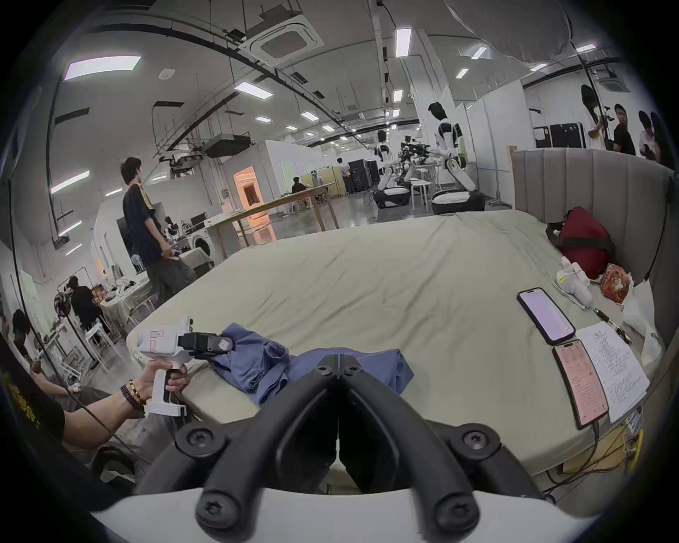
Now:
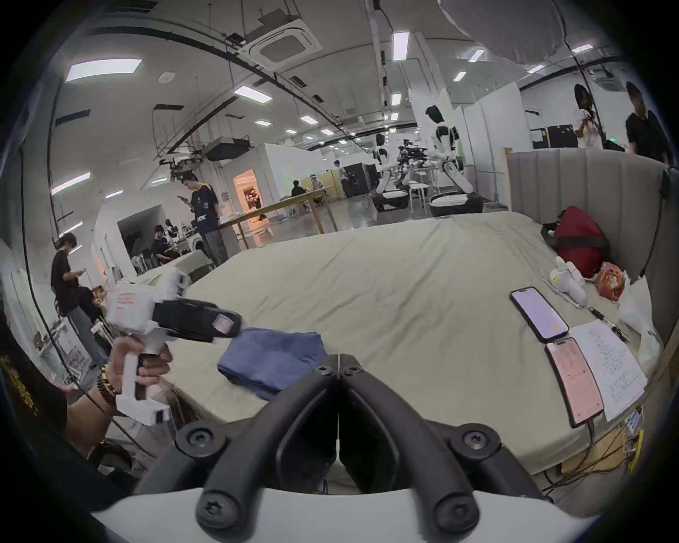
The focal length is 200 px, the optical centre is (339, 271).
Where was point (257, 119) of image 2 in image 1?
[258, 115]
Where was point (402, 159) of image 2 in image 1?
[404, 156]
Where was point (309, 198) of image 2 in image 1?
[310, 195]
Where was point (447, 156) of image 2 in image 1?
[450, 153]
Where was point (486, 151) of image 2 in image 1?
[489, 148]
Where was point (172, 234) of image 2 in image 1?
[172, 232]
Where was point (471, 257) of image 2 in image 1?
[477, 256]
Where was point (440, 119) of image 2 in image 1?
[443, 116]
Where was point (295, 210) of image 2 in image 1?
[296, 207]
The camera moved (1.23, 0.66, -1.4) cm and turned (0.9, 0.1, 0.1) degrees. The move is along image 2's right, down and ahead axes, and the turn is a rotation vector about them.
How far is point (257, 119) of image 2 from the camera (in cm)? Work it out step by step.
In image 1: (258, 115)
Lens distortion: too large to triangulate
Estimated depth ≈ 657.3 cm
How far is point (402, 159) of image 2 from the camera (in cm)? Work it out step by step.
In image 1: (404, 156)
Lens distortion: too large to triangulate
Estimated depth ≈ 327.9 cm
